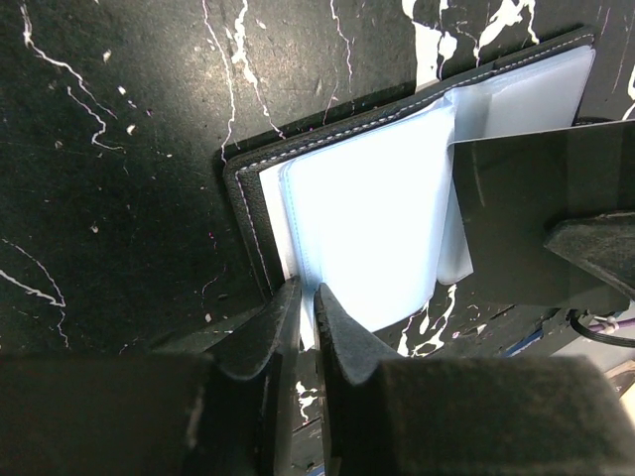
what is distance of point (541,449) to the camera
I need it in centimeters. 2.9 cm.
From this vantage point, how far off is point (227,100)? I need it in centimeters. 10.2 cm.
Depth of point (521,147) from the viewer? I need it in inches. 5.0 in.
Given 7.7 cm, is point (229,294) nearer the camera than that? No.
